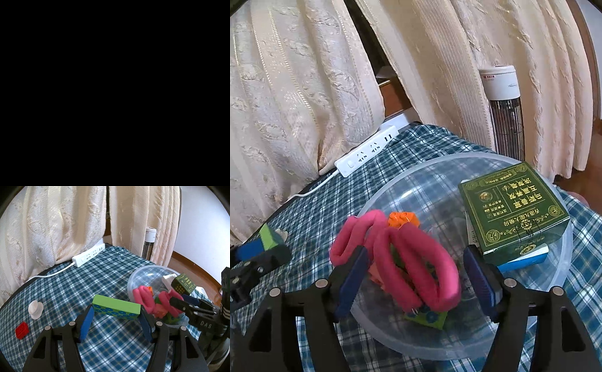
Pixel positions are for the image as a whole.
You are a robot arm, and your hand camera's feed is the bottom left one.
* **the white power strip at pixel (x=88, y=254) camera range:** 36.3 cm
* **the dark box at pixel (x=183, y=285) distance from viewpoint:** 18.8 cm
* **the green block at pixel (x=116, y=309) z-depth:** 10.2 cm
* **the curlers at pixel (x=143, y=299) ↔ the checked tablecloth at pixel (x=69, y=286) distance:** 23.5 cm
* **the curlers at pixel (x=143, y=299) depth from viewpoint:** 17.7 cm
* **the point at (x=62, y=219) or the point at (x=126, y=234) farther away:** the point at (x=126, y=234)
